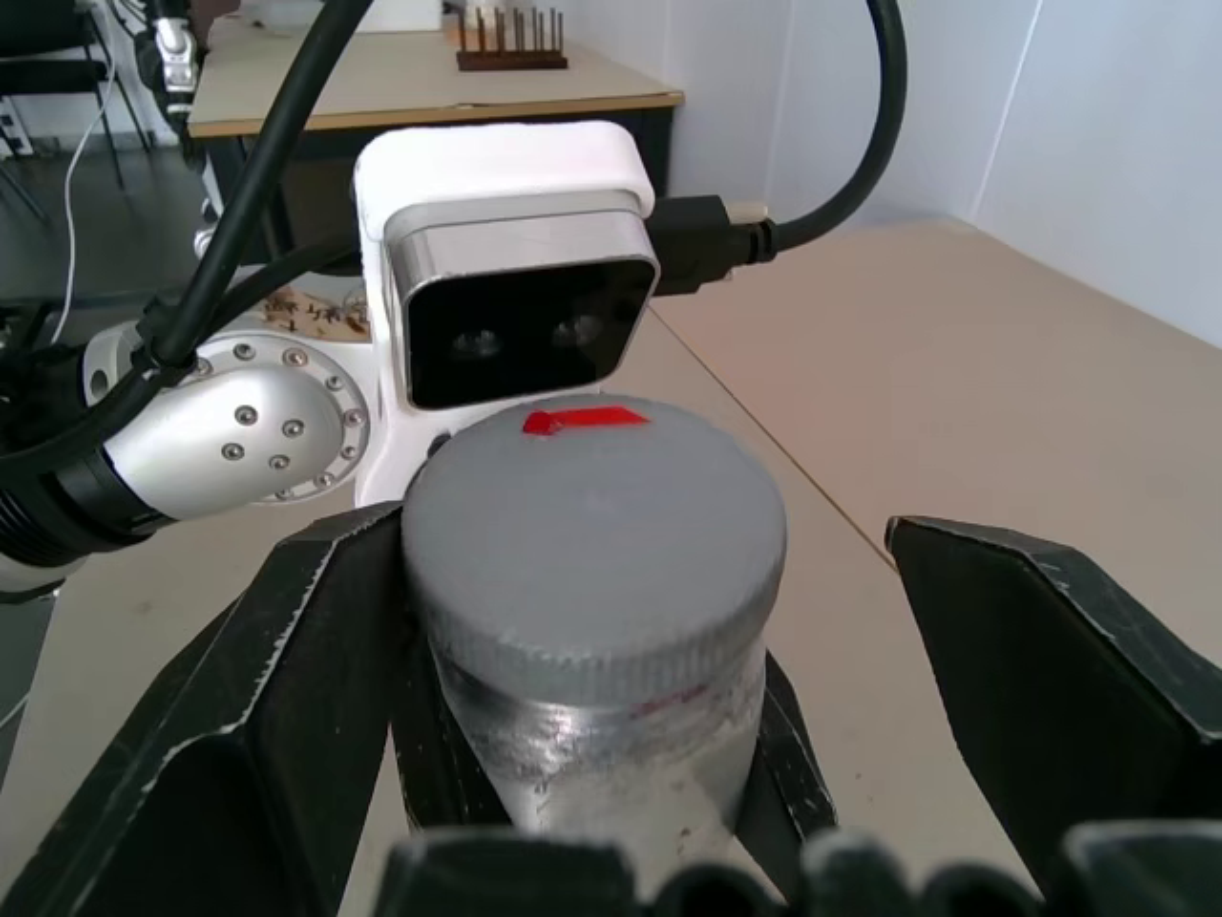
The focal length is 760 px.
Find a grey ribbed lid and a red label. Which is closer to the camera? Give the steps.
Grey ribbed lid: at (596, 564), depth ≈ 7.9 cm
Red label: at (545, 421), depth ≈ 11.0 cm
Comparison: 7.9 < 11.0
Closer: grey ribbed lid
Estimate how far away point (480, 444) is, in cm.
10.4
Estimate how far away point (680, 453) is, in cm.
9.9
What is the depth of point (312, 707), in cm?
6.4
